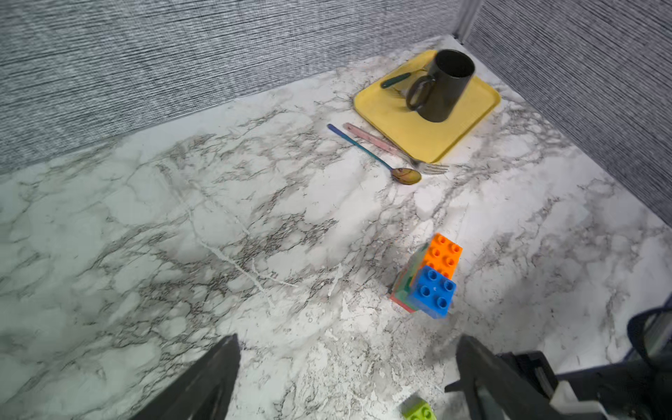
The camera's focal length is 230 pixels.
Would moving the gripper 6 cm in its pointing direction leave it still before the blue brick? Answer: yes
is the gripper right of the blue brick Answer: no
